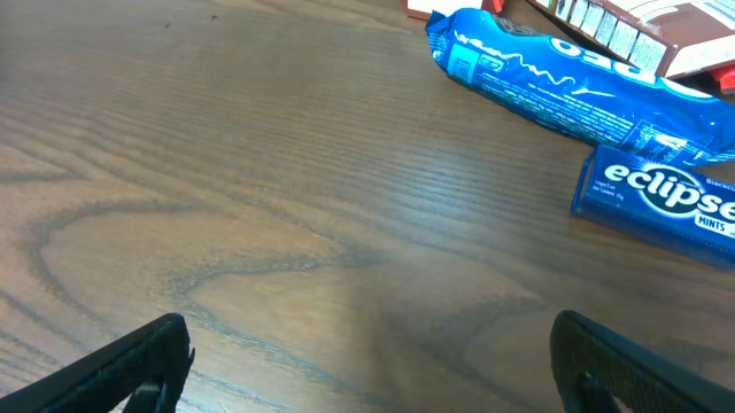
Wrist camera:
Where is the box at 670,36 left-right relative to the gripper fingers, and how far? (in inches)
6.4 in right.
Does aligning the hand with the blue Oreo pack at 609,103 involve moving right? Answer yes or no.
Yes.
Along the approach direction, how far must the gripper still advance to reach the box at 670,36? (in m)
0.147 m.
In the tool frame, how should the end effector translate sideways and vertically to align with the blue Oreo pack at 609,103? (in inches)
5.0 in right; 1.5 in up.
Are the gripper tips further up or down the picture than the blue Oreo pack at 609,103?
Down.
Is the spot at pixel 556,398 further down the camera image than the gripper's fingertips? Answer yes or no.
Yes.
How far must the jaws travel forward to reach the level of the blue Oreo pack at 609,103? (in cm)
12.8 cm.
